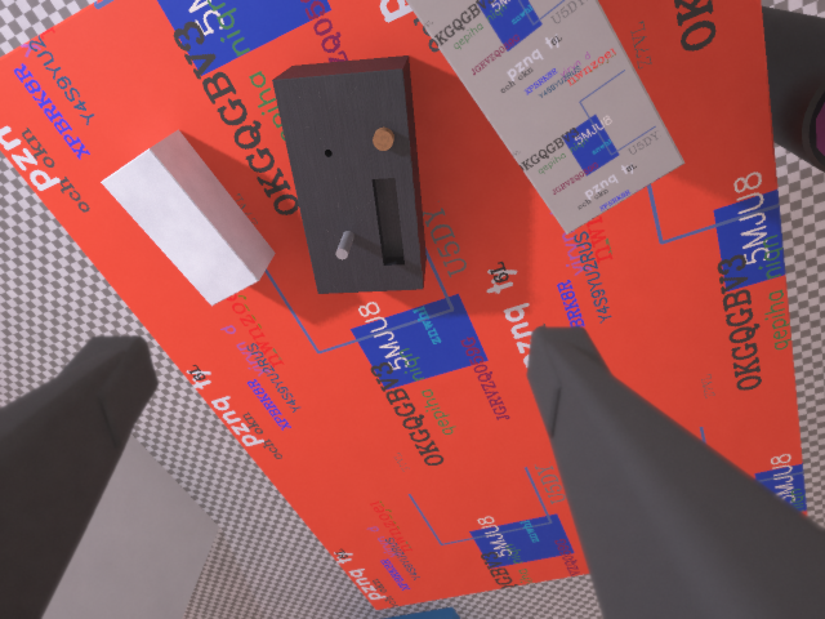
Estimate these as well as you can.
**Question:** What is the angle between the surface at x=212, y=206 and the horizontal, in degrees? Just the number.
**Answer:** 90

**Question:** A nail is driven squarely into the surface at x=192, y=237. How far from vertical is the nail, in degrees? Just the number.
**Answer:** 0

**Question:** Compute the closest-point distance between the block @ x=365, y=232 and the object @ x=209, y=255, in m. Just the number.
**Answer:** 0.05

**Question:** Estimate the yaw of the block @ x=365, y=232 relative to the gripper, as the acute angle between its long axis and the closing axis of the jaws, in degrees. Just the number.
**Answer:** 85

